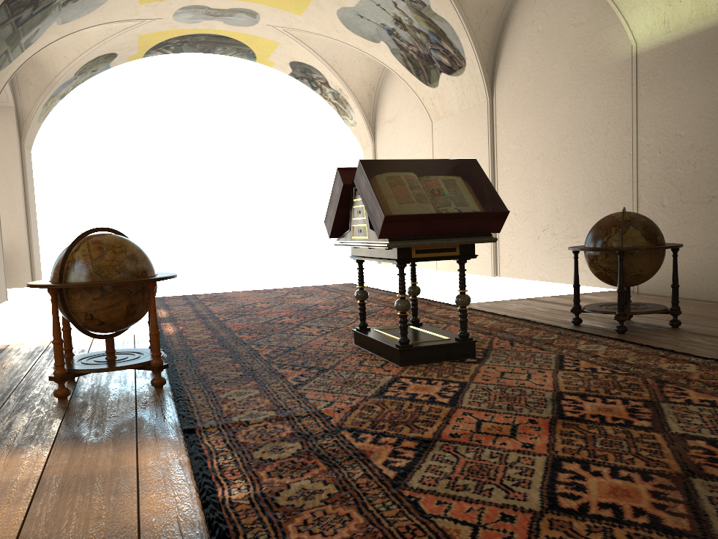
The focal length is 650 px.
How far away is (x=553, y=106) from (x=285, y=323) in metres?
7.66

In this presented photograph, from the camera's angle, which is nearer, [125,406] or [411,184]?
[125,406]

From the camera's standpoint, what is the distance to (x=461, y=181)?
6212 millimetres

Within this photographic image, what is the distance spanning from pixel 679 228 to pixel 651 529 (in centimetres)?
874

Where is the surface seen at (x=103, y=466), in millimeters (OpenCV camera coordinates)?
(-1505, 1162, 3796)

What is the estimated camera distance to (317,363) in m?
6.35

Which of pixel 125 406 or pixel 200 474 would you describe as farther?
pixel 125 406

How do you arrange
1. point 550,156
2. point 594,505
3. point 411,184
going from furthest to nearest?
1. point 550,156
2. point 411,184
3. point 594,505

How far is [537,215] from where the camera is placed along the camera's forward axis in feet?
46.1

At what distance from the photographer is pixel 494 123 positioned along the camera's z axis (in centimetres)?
1548

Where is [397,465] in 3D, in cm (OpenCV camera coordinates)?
(21, 108, 355)

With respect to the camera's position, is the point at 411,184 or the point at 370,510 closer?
the point at 370,510

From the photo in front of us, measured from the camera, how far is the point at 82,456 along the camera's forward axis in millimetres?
3996

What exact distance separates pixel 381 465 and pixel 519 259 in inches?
467

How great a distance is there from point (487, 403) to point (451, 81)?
43.5ft

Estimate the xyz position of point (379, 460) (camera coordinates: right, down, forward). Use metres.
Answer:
(0.12, 1.08, 3.64)

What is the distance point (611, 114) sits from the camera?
11761 mm

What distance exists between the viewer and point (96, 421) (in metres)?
4.76

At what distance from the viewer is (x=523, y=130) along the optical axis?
14.4 m

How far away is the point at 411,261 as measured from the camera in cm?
600

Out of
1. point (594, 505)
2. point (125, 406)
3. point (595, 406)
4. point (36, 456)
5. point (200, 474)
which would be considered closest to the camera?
point (594, 505)

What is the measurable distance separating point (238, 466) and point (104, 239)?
2.92 m

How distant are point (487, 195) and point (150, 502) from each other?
13.5ft
